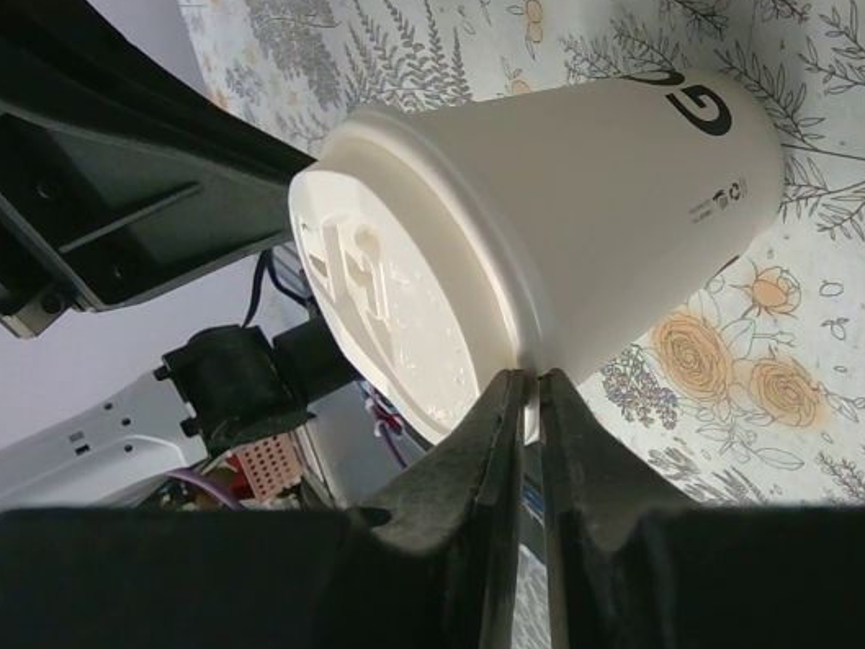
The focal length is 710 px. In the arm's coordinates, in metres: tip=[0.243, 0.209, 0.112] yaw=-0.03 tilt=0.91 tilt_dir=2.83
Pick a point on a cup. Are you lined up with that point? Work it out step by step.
Cup: pixel (512, 223)
Going straight down, the gripper lands at: (606, 329)
Error right in the picture: about -0.014 m
Error up in the picture: about 0.028 m
Picture right, in the arm's axes = (cos(yaw), sin(yaw)) = (cos(-0.03), sin(-0.03)) = (1.000, -0.030)
Picture up, in the arm's axes = (-sin(yaw), cos(yaw)) = (0.030, 1.000)
Move = error right * picture right + error up * picture up = -0.014 * (1.000, -0.030) + 0.028 * (0.030, 1.000) = (-0.013, 0.028) m
New position = tip + move = (0.243, 0.209) + (-0.013, 0.028) = (0.230, 0.237) m
Length of the move = sqrt((-0.013)^2 + 0.028^2) = 0.031 m
Lined up (within 0.02 m)? 0.031 >= 0.02, so no
